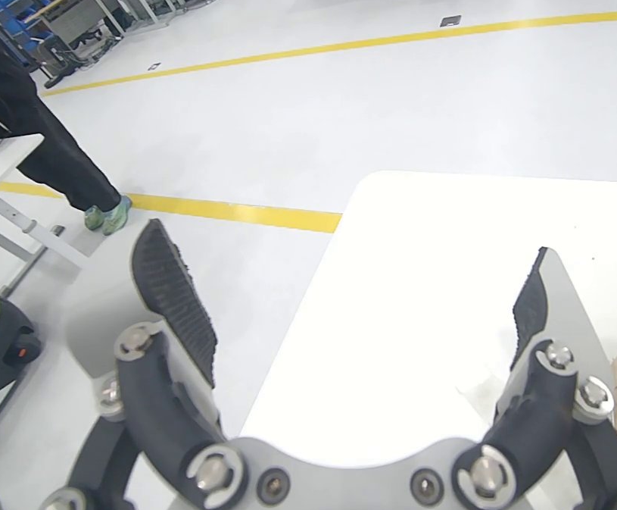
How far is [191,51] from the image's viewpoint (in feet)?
10.498

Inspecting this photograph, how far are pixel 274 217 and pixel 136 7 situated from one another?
4317 mm

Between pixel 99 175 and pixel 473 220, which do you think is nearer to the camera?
pixel 473 220

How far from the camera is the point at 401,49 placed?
2010mm

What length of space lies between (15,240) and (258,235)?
1.719 meters

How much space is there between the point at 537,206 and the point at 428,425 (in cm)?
34.7

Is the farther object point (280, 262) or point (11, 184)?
point (11, 184)

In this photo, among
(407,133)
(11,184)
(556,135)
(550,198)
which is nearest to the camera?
(550,198)

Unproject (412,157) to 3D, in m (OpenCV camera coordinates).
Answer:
(0.449, -0.421, 1.505)

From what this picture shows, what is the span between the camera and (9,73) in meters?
1.465

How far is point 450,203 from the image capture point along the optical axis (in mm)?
565

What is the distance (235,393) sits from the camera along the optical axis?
1236 millimetres

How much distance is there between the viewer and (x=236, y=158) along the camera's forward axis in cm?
198.8

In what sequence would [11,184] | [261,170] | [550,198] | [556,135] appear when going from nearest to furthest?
[550,198], [556,135], [261,170], [11,184]

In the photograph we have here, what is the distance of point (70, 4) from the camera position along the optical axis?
4154 millimetres

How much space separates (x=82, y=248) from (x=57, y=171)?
1.543ft

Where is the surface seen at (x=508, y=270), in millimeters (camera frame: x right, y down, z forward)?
(274, 22, 469)

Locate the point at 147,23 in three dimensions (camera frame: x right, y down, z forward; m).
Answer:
(-1.953, -2.780, 4.325)

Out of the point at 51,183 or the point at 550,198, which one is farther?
the point at 51,183

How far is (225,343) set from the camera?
53.31 inches

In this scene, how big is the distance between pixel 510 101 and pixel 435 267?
137.5cm

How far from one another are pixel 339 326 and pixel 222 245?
3.943ft

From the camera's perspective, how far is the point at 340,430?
454 mm
